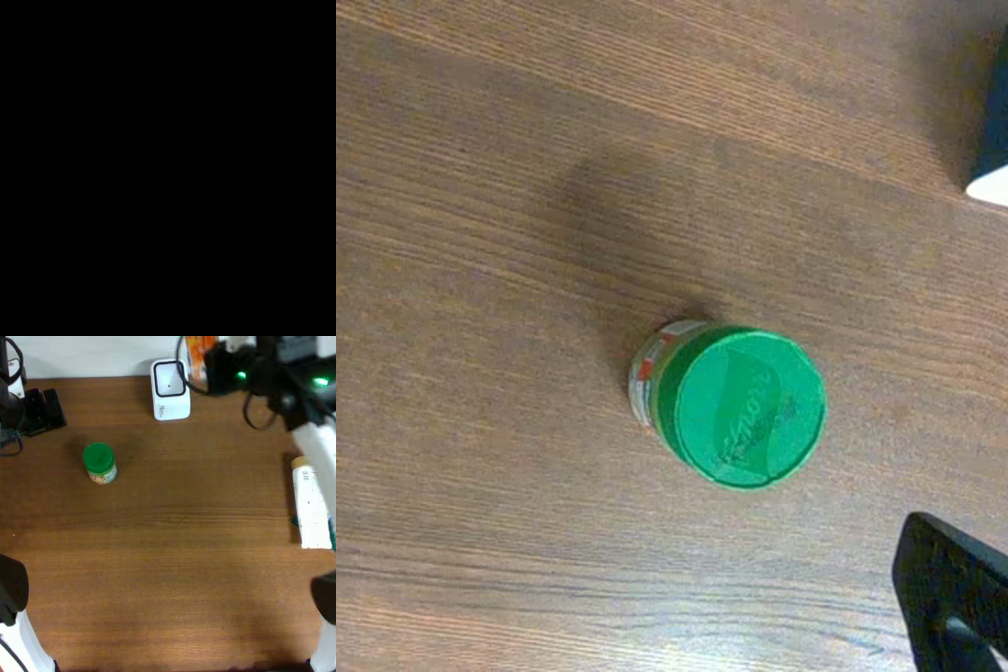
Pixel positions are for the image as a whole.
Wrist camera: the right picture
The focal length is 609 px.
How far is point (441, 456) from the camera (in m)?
0.307
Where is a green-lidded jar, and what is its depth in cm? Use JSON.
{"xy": [740, 402], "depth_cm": 24.3}
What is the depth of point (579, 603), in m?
0.325
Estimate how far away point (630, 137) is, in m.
0.312
